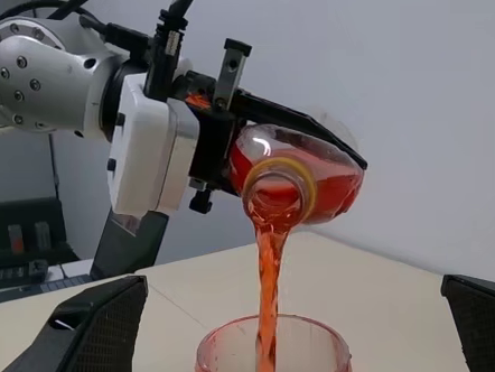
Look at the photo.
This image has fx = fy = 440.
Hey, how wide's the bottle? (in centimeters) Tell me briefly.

Close to 6.4 centimeters.

